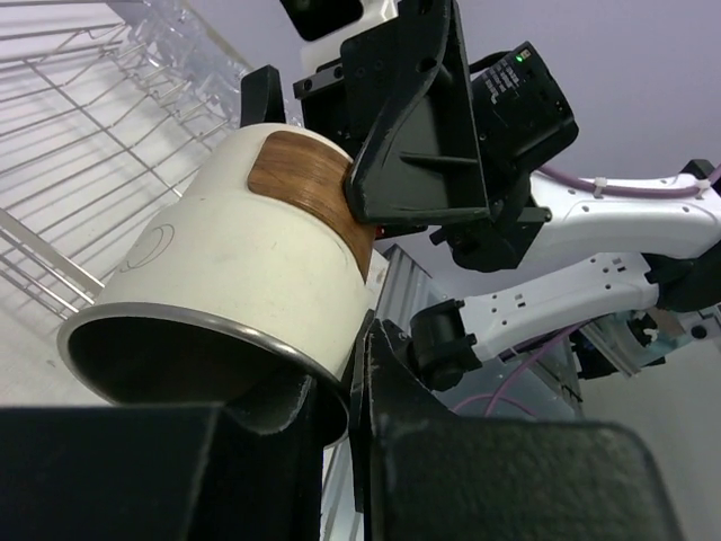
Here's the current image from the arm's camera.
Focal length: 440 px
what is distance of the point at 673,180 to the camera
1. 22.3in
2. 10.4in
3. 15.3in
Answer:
3
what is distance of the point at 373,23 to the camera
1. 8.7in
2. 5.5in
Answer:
1
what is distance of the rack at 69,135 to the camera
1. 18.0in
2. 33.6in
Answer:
1
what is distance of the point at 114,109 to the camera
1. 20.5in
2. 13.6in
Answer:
1
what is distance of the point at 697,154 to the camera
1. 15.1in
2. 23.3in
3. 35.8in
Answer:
2
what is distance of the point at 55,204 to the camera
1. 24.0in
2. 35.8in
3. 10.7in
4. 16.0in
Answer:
4
